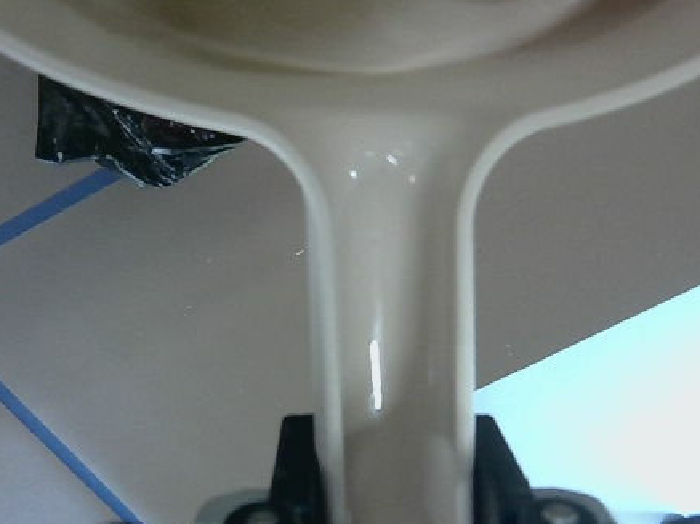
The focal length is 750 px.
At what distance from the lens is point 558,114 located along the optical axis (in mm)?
140

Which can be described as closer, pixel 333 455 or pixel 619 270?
pixel 333 455

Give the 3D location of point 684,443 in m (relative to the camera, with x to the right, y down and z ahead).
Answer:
(0.244, 0.132, 0.547)

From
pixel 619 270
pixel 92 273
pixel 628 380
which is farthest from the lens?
pixel 628 380

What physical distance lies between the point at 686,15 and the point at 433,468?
0.107 meters

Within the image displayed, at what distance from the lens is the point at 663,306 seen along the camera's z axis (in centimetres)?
48.3

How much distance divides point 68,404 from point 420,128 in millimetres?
386

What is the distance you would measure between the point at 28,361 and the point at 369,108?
365mm

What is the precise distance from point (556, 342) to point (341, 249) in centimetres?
37.3

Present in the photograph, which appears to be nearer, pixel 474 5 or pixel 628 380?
pixel 474 5

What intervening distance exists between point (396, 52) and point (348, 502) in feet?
0.357

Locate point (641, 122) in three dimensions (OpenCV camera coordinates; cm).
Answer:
(16.2, -7.7, 42.0)

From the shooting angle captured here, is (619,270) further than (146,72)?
Yes

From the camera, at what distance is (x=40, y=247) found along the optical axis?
1.343 ft

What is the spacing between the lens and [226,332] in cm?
44.9

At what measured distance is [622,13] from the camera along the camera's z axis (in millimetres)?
176

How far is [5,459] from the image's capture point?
473mm

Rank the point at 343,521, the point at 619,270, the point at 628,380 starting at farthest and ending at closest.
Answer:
the point at 628,380 → the point at 619,270 → the point at 343,521

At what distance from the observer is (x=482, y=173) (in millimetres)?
140

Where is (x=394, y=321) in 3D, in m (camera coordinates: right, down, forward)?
(0.008, 0.011, 0.139)

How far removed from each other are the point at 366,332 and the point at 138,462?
0.395 m

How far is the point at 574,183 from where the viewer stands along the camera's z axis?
43.2 cm

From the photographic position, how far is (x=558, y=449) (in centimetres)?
53.3
